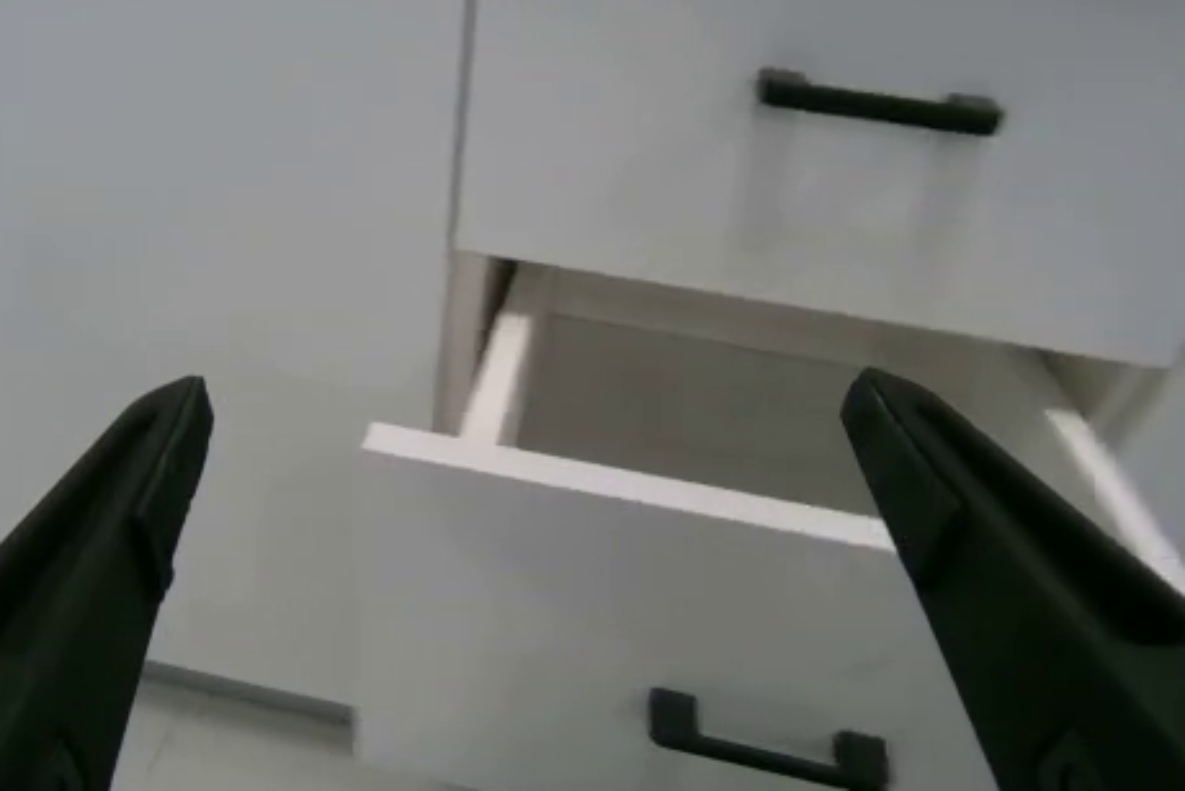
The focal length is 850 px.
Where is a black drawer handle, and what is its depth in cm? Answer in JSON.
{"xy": [967, 112], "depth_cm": 35.1}
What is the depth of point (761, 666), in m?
0.343
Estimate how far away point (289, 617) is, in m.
0.627
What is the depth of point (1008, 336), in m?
0.420
